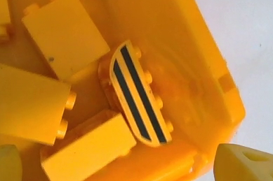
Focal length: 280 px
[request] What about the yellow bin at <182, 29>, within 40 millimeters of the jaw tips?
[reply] No.
